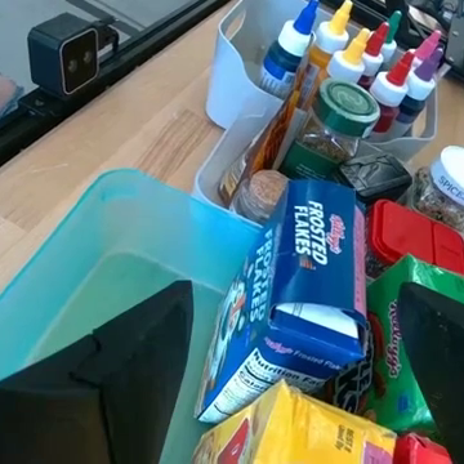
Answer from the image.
how far to strafe and how far to raise or lower to aim at the green-lidded jar @ (344, 114)
Give it in m.

0.041 m right; 0.031 m up

Is the gripper pointing at the yellow-tipped bottle @ (330, 34) tightly enough, meaning within 0.04 m? Return a boolean.

False

